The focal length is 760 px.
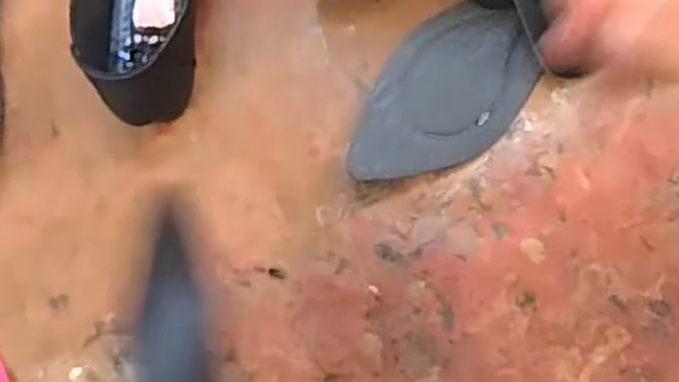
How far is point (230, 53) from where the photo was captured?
51.3cm

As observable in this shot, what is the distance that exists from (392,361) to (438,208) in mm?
103

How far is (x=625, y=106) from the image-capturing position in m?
0.459

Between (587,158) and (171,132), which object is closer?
(587,158)

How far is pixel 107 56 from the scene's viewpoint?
1.700 ft

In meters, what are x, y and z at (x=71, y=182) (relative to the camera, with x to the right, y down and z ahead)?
(-0.181, -0.005, 0.529)

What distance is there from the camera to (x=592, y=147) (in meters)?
0.460

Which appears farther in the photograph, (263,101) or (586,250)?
(263,101)

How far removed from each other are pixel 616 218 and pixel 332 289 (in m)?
0.185

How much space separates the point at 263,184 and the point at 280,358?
11.5cm

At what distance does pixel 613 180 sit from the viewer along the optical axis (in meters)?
0.457

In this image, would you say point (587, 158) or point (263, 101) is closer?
point (587, 158)

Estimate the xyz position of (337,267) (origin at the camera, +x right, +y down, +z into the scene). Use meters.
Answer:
(-0.001, 0.050, 0.490)

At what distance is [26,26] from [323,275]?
26.9 centimetres

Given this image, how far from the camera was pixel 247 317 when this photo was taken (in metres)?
0.497

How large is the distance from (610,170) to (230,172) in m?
0.244

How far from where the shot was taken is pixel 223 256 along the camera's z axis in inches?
19.74

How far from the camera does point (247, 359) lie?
494mm

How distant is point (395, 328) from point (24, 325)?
256 millimetres

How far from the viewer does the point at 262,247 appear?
19.65 inches

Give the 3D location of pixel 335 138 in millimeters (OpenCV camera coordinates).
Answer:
(-2, -34, 494)
